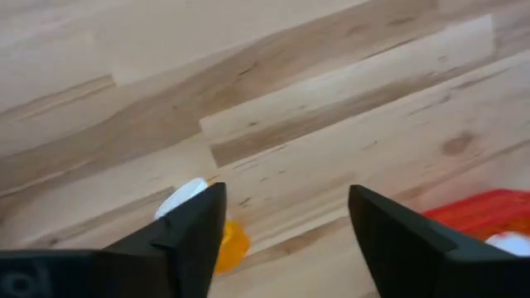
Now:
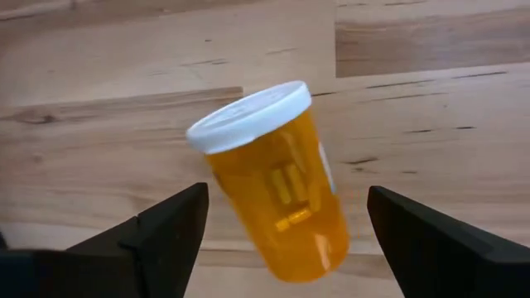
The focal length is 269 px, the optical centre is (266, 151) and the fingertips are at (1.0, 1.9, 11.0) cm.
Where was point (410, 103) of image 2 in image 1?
[255, 169]
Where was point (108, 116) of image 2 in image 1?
[98, 225]
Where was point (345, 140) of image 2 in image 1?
[233, 194]
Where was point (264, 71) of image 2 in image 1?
[181, 175]
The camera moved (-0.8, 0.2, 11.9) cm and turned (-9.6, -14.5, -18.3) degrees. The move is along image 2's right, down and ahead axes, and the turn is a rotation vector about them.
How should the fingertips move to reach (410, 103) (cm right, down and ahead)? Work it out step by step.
Match in image 1: (255, 169)
Lens distortion: small
Corrected for the turn = (255, 169) rotated by (9.6, 14.5, 18.3) degrees = (325, 131)
Parallax in x = 325 - 410 = -85 px
Pixels from centre = 325 - 266 = 59 px
Depth = (focal length * move right - pixels from centre * move ahead) / parallax = (269 * (-0.8) - 59 * 11.9) / (-85) = (-215.2 - 702.1) / (-85) = -917.3 / (-85) = 10.8 cm
Right of the camera = (x - centre x) * depth / focal length = (410 - 266) * 10.8 / 269 = 5.8 cm
Down from the camera = (y - centre y) * depth / focal length = (103 - 151) * 10.8 / 269 = -1.9 cm
From the fingertips = (right, down, depth) - fingertips = (5.8, -1.9, 10.8) - (1.0, 1.9, 11.0) = (4.8, -3.8, -0.2) cm
Would closing now pinch that exact spot? no
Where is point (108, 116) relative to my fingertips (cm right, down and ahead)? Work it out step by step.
Match in image 1: (98, 225)
Lens distortion: small
Corrected for the turn = (98, 225) rotated by (9.6, 14.5, 18.3) degrees = (177, 134)
Parallax in x = 177 - 108 = 69 px
Pixels from centre = 177 - 266 = -89 px
Depth = (focal length * move right - pixels from centre * move ahead) / parallax = (269 * (-0.8) - (-89) * 11.9) / 69 = (-215.2 - (-1059.1)) / 69 = 843.9 / 69 = 12.2 cm
Right of the camera = (x - centre x) * depth / focal length = (108 - 266) * 12.2 / 269 = -7.2 cm
Down from the camera = (y - centre y) * depth / focal length = (116 - 151) * 12.2 / 269 = -1.6 cm
From the fingertips = (right, down, depth) - fingertips = (-7.2, -1.6, 12.2) - (1.0, 1.9, 11.0) = (-8.2, -3.5, 1.2) cm
Would closing now pinch that exact spot? no
